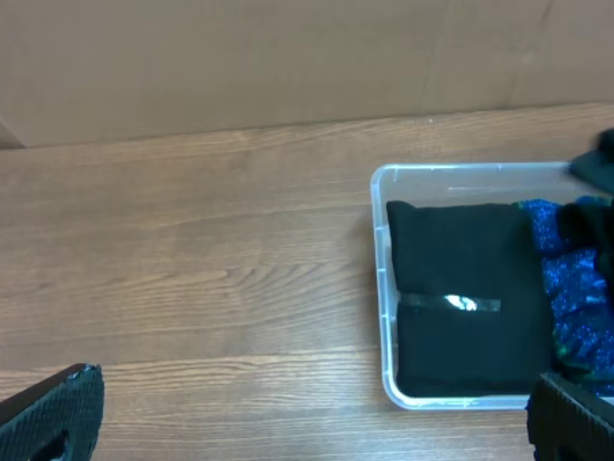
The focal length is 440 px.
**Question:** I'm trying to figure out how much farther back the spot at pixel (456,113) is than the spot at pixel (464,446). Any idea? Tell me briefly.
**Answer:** 23 centimetres more distance.

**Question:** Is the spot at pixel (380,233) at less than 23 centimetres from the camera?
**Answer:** No

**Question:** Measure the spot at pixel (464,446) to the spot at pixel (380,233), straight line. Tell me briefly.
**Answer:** Estimated: 27 centimetres.

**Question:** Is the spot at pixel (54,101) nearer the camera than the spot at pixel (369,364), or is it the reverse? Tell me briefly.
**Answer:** The nearer one is the spot at pixel (369,364).

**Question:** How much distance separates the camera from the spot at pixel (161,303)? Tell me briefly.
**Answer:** The camera is 61 centimetres from the spot at pixel (161,303).

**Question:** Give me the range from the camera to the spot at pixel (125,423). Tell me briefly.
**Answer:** Somewhere near 54 centimetres.

